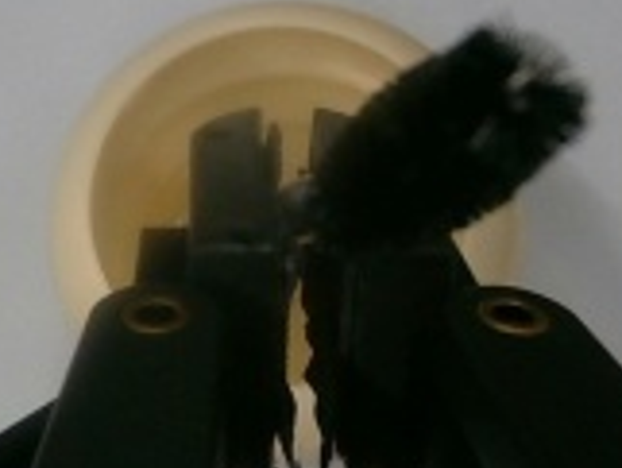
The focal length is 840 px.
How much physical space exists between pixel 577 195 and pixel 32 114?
184 millimetres

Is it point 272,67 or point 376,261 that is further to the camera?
point 272,67

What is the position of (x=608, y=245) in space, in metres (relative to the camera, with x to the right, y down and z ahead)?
(0.090, 0.003, 0.273)

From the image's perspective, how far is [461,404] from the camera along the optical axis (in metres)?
0.073

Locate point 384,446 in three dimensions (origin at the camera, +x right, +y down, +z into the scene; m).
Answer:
(0.007, 0.020, 0.084)

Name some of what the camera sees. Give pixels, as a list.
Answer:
- black brush (453, 137)

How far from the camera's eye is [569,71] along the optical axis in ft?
0.950

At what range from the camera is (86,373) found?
0.217 feet

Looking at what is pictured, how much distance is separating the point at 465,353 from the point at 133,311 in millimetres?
29

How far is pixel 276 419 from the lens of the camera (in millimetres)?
83

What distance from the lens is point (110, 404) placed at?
6.3 cm

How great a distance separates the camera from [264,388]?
0.269 ft

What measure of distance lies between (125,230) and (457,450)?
0.126 m

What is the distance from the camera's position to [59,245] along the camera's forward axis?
17.6 cm

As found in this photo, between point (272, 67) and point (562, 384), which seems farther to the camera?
point (272, 67)

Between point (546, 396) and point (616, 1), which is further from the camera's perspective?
point (616, 1)

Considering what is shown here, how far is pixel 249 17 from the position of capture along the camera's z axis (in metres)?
0.187

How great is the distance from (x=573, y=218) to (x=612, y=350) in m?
0.041
